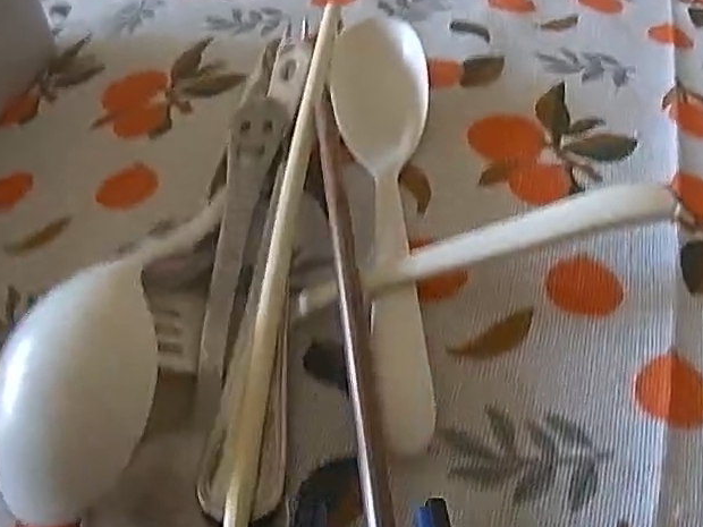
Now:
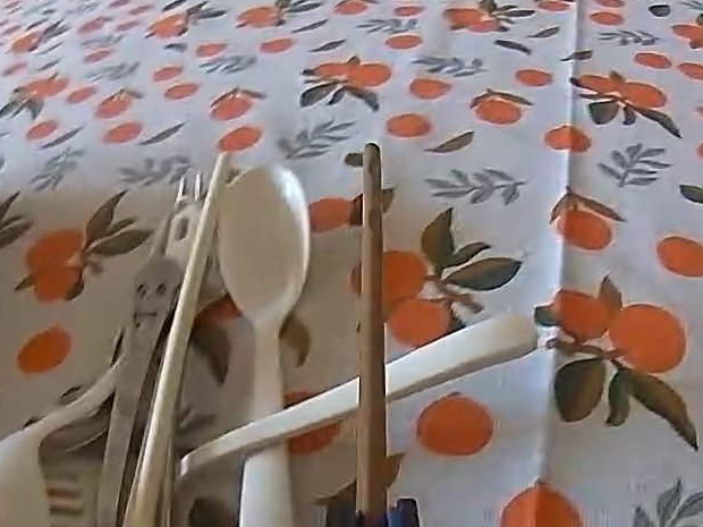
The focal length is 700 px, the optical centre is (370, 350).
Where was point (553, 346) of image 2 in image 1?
[677, 221]
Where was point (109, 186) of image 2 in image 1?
[193, 33]
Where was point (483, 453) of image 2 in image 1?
[615, 316]
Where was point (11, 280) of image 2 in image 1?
[87, 117]
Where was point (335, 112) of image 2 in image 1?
out of view
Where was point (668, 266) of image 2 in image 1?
out of view
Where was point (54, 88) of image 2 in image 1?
out of view
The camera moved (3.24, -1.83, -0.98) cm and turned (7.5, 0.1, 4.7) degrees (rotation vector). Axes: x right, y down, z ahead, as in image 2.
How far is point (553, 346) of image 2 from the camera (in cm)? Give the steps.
In image 1: (677, 221)
Lens distortion: too large to triangulate
Depth by eye ≈ 20.4 cm
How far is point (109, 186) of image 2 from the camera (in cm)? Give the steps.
In image 1: (193, 33)
Lens distortion: too large to triangulate
Depth by eye ≈ 29.1 cm
